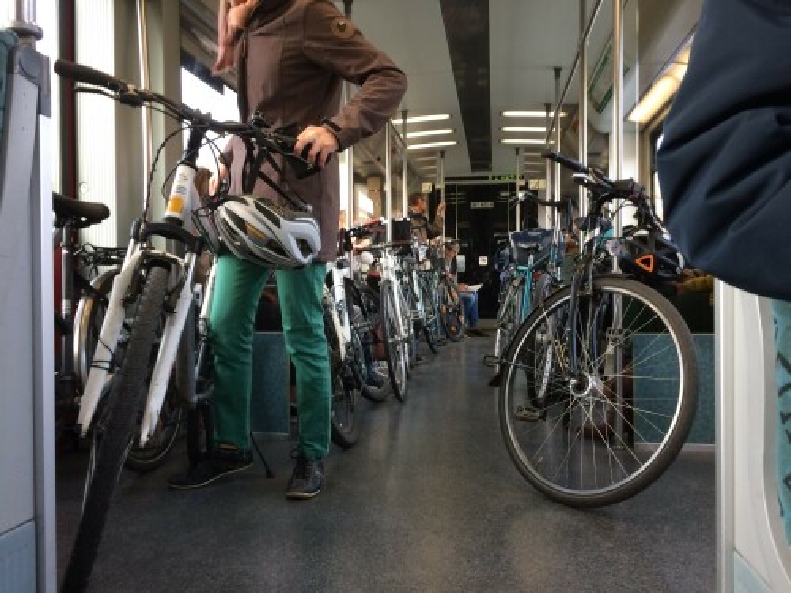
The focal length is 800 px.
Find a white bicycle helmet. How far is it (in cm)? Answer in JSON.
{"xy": [268, 233], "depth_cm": 198.7}
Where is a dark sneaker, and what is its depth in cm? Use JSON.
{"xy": [212, 468], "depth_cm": 249.6}
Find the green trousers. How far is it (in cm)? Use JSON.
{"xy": [241, 350], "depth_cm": 243.6}
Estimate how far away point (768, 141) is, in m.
1.072
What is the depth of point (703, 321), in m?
3.114
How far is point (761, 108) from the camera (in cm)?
108.5
